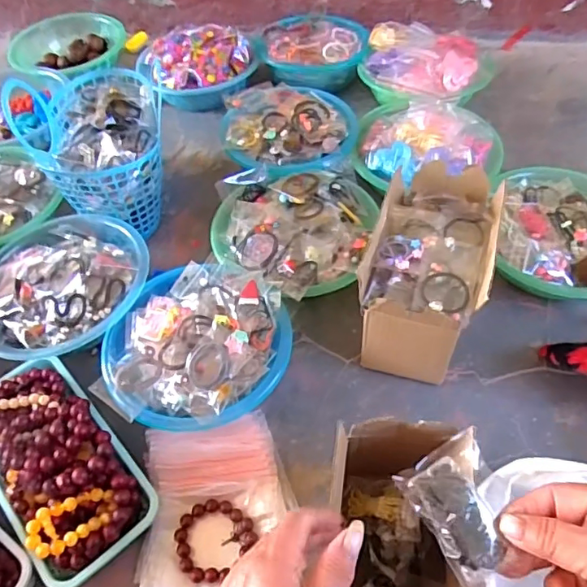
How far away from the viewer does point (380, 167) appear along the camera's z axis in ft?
2.69

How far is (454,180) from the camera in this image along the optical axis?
66.0 cm

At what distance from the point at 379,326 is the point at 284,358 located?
0.12 metres

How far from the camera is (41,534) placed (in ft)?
1.69

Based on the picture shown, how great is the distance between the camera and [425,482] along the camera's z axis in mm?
324

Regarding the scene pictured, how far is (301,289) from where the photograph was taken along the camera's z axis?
67.6 centimetres

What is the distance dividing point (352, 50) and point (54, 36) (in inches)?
26.45

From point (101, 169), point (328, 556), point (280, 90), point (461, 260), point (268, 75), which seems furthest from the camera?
point (268, 75)

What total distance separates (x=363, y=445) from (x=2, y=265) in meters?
0.56

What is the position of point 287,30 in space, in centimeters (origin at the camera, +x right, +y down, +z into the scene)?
(-1.2, -52.5, 106.0)

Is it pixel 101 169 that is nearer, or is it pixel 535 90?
pixel 101 169

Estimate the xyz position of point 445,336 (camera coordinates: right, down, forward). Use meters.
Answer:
(0.167, 0.048, 0.585)

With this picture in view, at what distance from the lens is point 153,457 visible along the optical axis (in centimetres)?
56.9

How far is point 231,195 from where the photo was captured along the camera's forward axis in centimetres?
78.8

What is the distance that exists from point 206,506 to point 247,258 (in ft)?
1.03

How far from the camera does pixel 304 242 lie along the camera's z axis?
71.3 cm

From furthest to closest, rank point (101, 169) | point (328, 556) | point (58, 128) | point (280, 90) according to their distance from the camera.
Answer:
1. point (280, 90)
2. point (58, 128)
3. point (101, 169)
4. point (328, 556)

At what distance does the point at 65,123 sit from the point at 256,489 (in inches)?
24.49

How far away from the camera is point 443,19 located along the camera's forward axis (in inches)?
45.42

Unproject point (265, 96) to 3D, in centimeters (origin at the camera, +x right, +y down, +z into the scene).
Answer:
(-4.9, -34.7, 93.3)

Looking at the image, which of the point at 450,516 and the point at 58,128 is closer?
the point at 450,516

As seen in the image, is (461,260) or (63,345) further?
(63,345)

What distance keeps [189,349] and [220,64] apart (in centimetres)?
62.4
